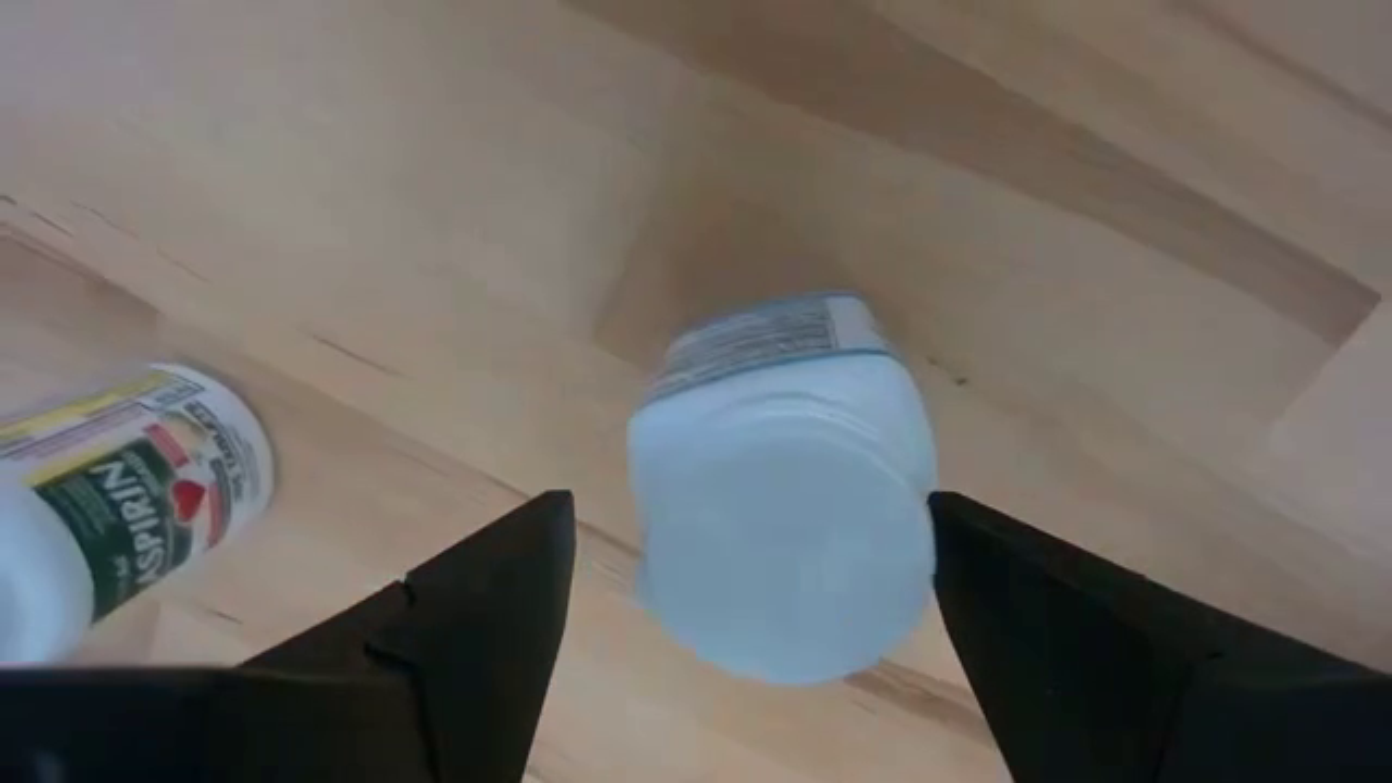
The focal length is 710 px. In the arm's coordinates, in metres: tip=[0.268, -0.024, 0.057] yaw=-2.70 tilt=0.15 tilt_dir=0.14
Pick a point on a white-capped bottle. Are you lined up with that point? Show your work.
White-capped bottle: at (788, 505)
Where the gripper would land: (758, 518)
Error right in the image: about 0.004 m
Error up in the image: about 0.009 m
Image right, in the arm's axes = (cos(yaw), sin(yaw)) = (cos(-2.70), sin(-2.70)) = (-0.904, -0.427)
Image up, in the arm's axes = (-sin(yaw), cos(yaw)) = (0.427, -0.904)
Move = error right * image right + error up * image up = 0.004 * (-0.904, -0.427) + 0.009 * (0.427, -0.904) = (0.000, -0.010) m
Target = tip + move = (0.268, -0.024) + (0.000, -0.010) = (0.268, -0.034) m
Distance to move = sqrt(0.000^2 + (-0.010)^2) = 0.010 m
Lined up (within 0.02 m)? 0.010 < 0.02, so yes
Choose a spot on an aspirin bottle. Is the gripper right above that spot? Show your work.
Aspirin bottle: at (120, 523)
Where the gripper would land: (758, 518)
Error right in the image: about -0.133 m
Error up in the image: about -0.020 m
Image right, in the arm's axes = (cos(yaw), sin(yaw)) = (cos(-2.70), sin(-2.70)) = (-0.904, -0.427)
Image up, in the arm's axes = (-sin(yaw), cos(yaw)) = (0.427, -0.904)
Move = error right * image right + error up * image up = -0.133 * (-0.904, -0.427) + (-0.020) * (0.427, -0.904) = (0.112, 0.075) m
Target = tip + move = (0.268, -0.024) + (0.112, 0.075) = (0.380, 0.051) m
Distance to move = sqrt(0.112^2 + 0.075^2) = 0.135 m
Lined up (within 0.02 m)? 0.135 >= 0.02, so no
